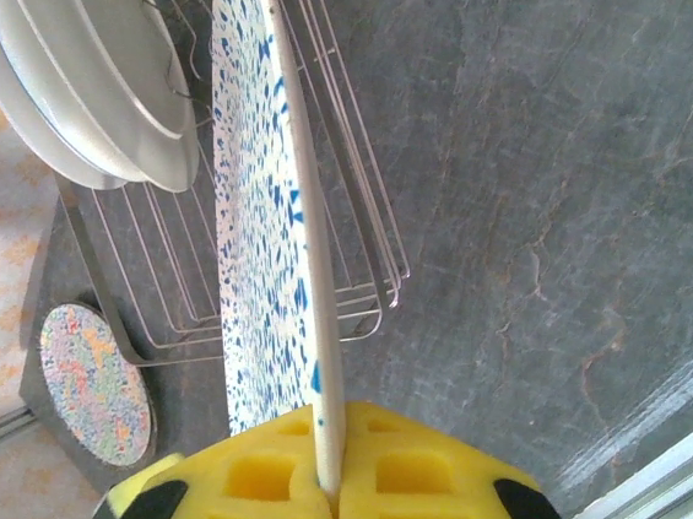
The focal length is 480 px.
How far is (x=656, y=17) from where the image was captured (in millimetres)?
296

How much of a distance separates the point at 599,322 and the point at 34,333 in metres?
0.832

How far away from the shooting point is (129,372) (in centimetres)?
64.2

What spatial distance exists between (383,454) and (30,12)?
275 mm

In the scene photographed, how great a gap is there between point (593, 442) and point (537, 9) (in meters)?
0.329

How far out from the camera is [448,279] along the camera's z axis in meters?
0.408

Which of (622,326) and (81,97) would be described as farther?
(622,326)

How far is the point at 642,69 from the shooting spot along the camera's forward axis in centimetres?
30.7

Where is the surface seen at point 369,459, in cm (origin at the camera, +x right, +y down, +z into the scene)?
(0.3, 2.9, 7.0)

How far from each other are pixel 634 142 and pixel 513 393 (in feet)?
0.707

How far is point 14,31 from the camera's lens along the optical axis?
293 millimetres

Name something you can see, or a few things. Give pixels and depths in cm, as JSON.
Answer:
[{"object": "speckled plate", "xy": [253, 201], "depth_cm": 16.1}]

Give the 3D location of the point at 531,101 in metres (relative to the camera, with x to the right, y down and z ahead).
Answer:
(0.133, -0.114, 0.342)

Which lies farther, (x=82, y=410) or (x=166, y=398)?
(x=82, y=410)

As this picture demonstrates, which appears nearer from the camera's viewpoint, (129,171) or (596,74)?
(596,74)

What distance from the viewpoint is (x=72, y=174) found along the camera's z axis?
400 mm

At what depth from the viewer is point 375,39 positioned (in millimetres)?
385

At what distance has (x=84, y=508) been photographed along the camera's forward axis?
33.97 inches
